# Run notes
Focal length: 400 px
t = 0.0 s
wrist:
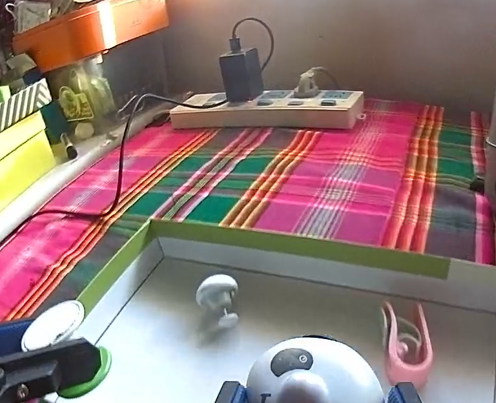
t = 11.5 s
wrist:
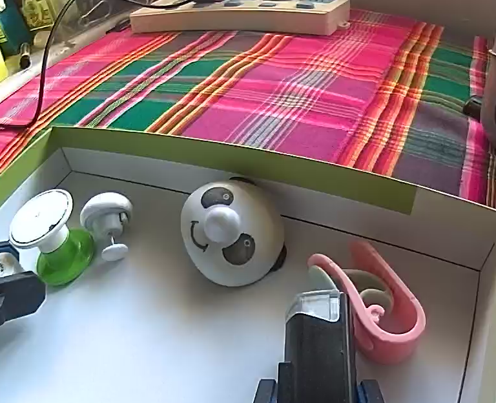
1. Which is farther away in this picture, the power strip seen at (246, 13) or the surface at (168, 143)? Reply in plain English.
The power strip seen at (246, 13) is further away.
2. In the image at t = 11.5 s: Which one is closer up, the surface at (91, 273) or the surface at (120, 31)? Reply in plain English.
The surface at (91, 273) is in front.
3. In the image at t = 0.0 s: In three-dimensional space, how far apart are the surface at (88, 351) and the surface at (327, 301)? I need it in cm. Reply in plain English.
Estimated: 14.0 cm.
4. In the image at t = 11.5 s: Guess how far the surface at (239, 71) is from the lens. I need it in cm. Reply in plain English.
It's roughly 30.8 cm from the lens.
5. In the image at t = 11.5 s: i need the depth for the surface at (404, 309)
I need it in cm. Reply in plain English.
Approximately 12.2 cm.
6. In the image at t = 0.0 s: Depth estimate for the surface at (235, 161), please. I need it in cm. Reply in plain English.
41.9 cm or so.
